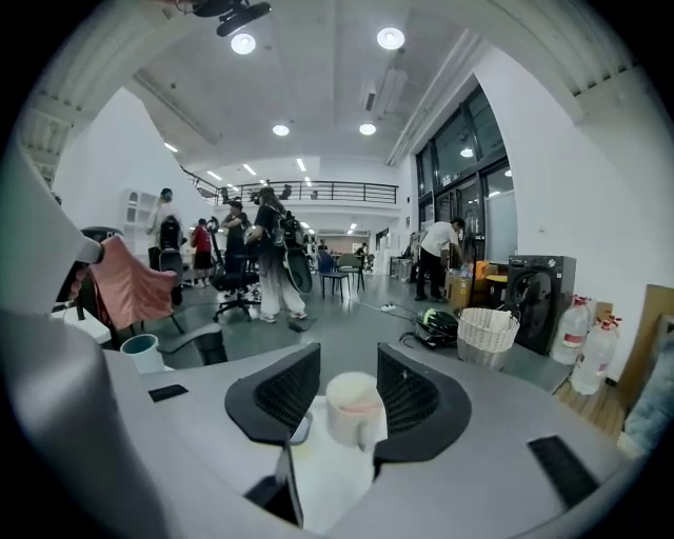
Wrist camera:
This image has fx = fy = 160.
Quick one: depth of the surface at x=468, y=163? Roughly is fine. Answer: About 260 centimeters from the camera.
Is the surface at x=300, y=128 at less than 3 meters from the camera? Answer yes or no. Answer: No
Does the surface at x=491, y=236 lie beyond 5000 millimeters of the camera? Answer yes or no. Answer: No
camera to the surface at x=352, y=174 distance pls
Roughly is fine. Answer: I'd estimate 577 centimeters.
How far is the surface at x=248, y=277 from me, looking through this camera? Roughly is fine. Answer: Somewhere near 160 centimeters.
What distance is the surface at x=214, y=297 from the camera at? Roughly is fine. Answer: Approximately 224 centimeters.
